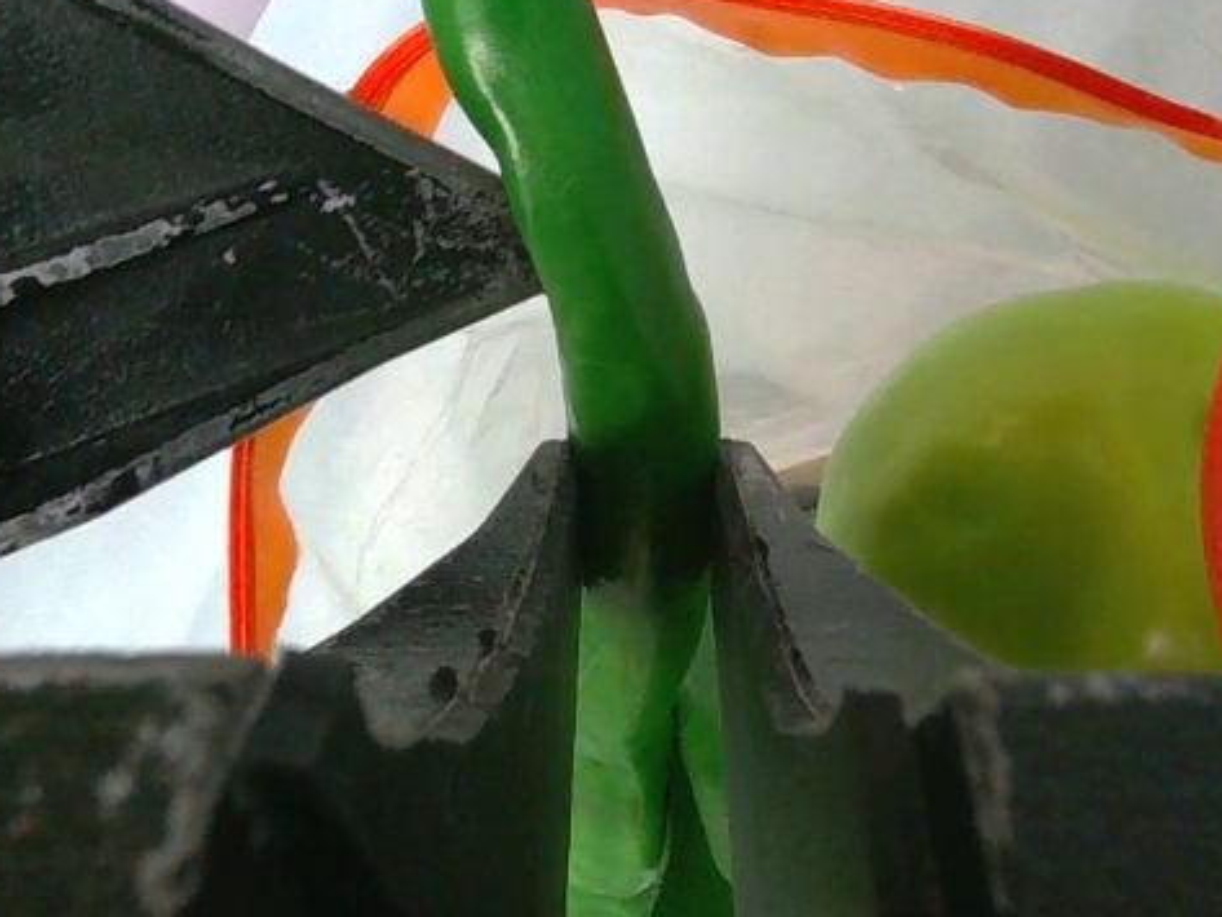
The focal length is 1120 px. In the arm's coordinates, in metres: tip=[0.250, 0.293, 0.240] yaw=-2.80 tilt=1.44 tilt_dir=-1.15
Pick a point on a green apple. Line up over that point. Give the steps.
Green apple: pixel (1101, 468)
Spot straight below the gripper: (1065, 744)
Error right in the image ≈ 0.049 m
Error up in the image ≈ 0.008 m
Image right, in the arm's axes = (cos(yaw), sin(yaw)) = (cos(-2.80), sin(-2.80)) = (-0.942, -0.335)
Image up, in the arm's axes = (-sin(yaw), cos(yaw)) = (0.335, -0.942)
Move = error right × image right + error up × image up = 0.049 × (-0.942, -0.335) + 0.008 × (0.335, -0.942) = (-0.043, -0.024) m
New position = tip + move = (0.250, 0.293) + (-0.043, -0.024) = (0.207, 0.269) m
Length of the move = √((-0.043)² + (-0.024)²) = 0.049 m
Lined up before the move (within 0.02 m)? 0.049 ≥ 0.02, so no
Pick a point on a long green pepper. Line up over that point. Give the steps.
Long green pepper: pixel (572, 158)
Spot straight below the gripper: (1065, 744)
Error right in the image ≈ 0.021 m (measured in the arm's xy plane; from this camera angle, the point appears left of the landing spot)
Error up in the image ≈ 0.009 m
Image right, in the arm's axes = (cos(yaw), sin(yaw)) = (cos(-2.80), sin(-2.80)) = (-0.942, -0.335)
Image up, in the arm's axes = (-sin(yaw), cos(yaw)) = (0.335, -0.942)
Move = error right × image right + error up × image up = 0.021 × (-0.942, -0.335) + 0.009 × (0.335, -0.942) = (-0.017, -0.016) m
New position = tip + move = (0.250, 0.293) + (-0.017, -0.016) = (0.233, 0.277) m
Length of the move = √((-0.017)² + (-0.016)²) = 0.023 m
Lined up before the move (within 0.02 m)? 0.023 ≥ 0.02, so no
